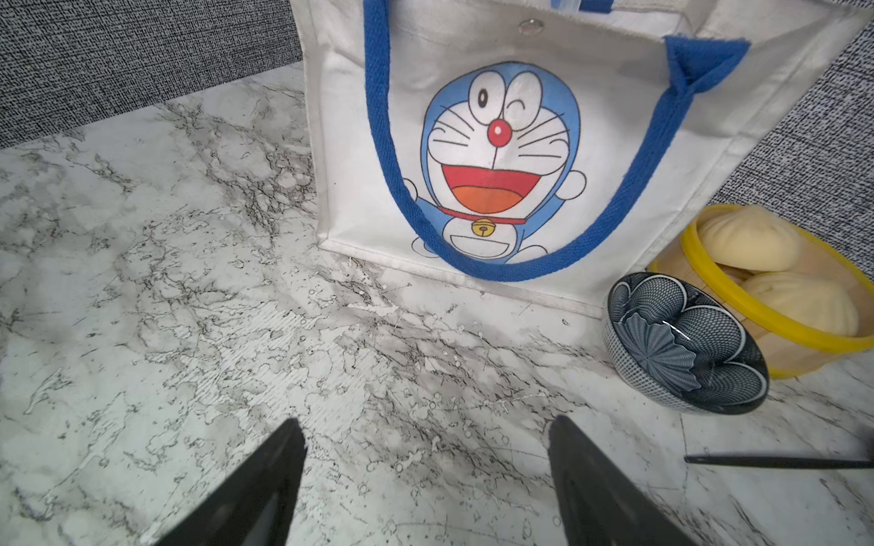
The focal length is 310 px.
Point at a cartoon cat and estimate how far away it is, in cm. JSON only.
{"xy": [502, 120], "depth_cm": 20.4}
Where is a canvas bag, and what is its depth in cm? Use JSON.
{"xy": [526, 137], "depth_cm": 21.0}
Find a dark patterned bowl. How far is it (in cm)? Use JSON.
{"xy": [684, 351], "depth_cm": 27.6}
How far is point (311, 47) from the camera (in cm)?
20.6
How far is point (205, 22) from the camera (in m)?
0.53
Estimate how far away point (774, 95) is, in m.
0.17
